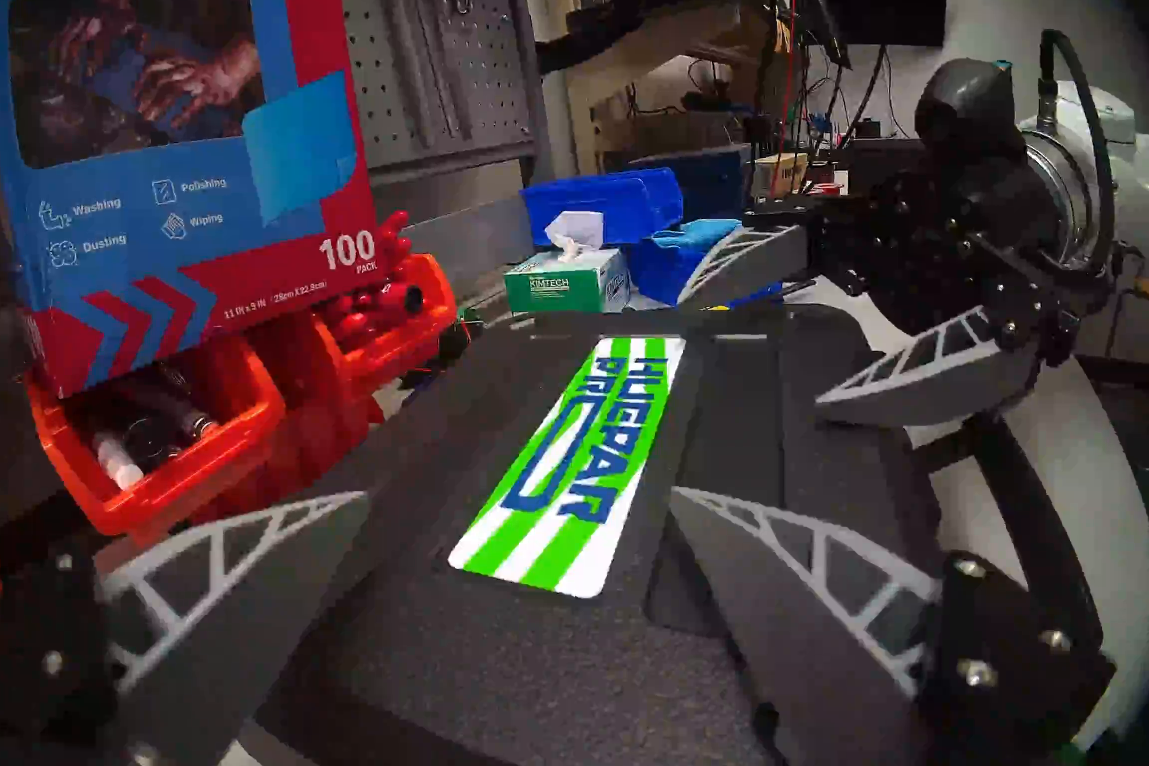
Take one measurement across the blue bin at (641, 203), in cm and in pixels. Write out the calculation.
Physical size ≈ 8.3 cm
Edges: (600, 175), (609, 244)
Size in pixels = √((609 - 600)² + (244 - 175)²) = 70 px
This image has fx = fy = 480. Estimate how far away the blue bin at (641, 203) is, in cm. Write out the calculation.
Depth = focal length · physical size / size in pixels = 480 · 8.3 / 70 = 56.9 cm
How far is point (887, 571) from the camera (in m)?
0.065
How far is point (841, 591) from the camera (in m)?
0.069
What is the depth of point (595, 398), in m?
0.186
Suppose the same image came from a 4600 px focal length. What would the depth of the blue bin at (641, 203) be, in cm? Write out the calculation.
Depth = focal length · physical size / size in pixels = 4600 · 8.3 / 70 = 545.4 cm
